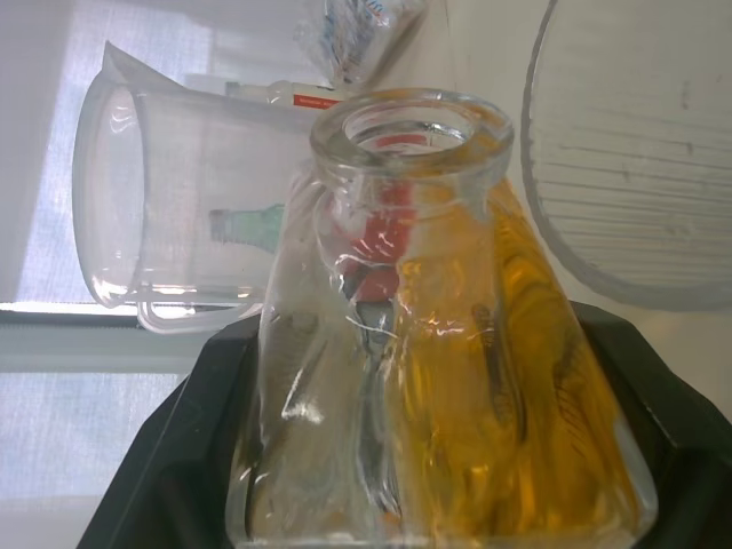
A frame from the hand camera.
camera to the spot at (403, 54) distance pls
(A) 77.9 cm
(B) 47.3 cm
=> (B)
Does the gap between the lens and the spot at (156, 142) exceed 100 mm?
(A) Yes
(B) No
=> (A)
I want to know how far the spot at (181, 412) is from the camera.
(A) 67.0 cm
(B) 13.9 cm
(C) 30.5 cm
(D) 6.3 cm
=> (D)
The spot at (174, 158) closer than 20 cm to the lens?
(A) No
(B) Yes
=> (A)
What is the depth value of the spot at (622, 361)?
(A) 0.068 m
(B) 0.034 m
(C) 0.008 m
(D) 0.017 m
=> (A)
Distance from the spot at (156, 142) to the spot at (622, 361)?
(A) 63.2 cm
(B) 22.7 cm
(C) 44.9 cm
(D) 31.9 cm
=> (D)
